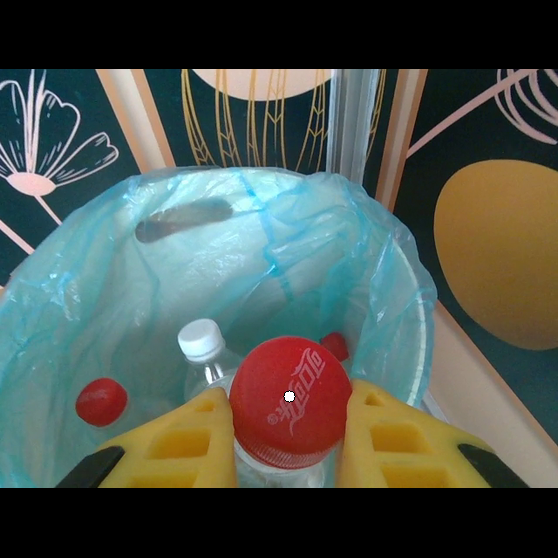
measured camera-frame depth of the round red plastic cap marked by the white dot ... 7.8 cm.
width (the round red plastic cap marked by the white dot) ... 2.7 cm.
